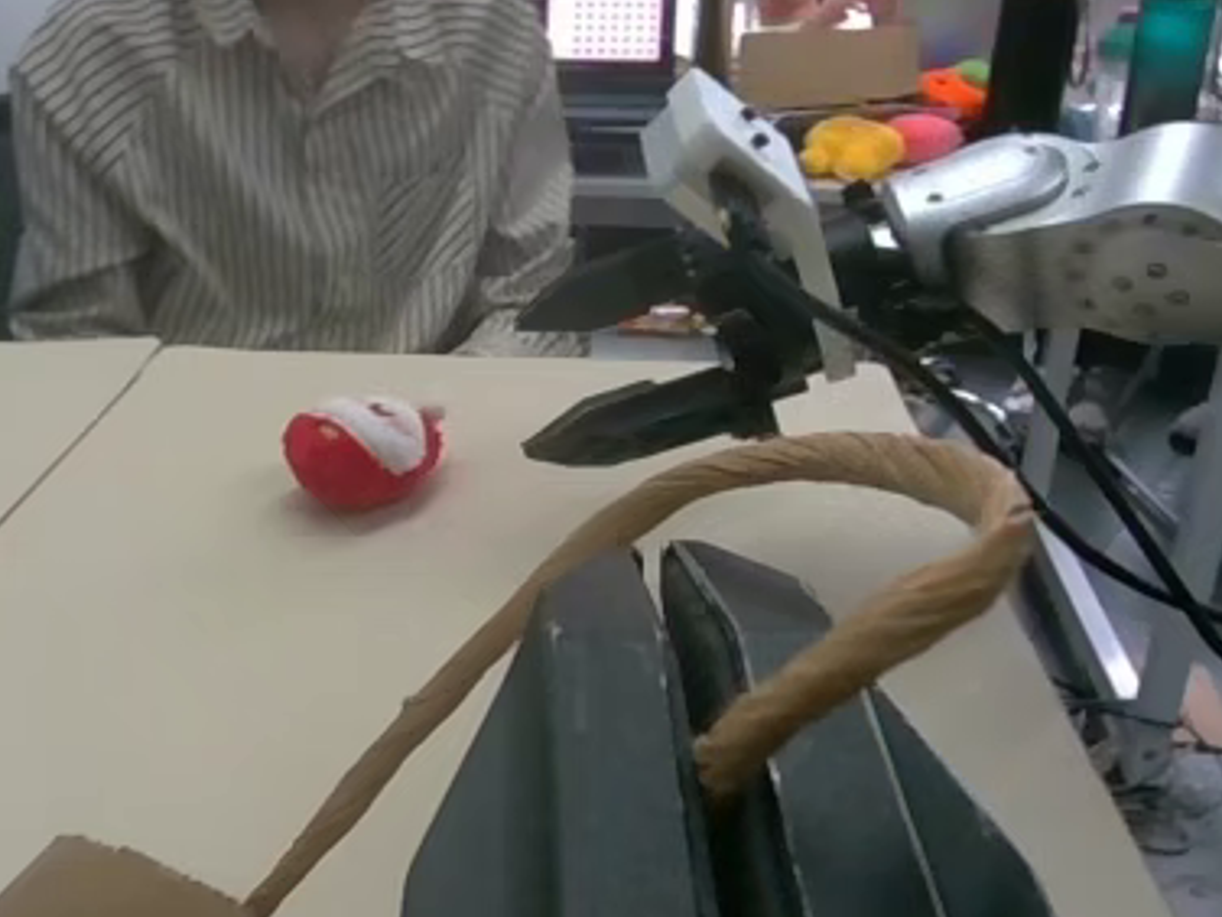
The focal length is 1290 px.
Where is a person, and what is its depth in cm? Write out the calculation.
Position in the image: (300, 108)
Endpoints: (34, 30), (541, 30)
Apparent size = 541 - 34 = 507 px
Physical size ≈ 35.0 cm
Distance from the camera = focal length · physical size / apparent size = 1290 · 35.0 / 507 = 89.1 cm
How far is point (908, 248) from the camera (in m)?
0.413
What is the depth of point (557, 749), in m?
0.068
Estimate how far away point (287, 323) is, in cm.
90.2
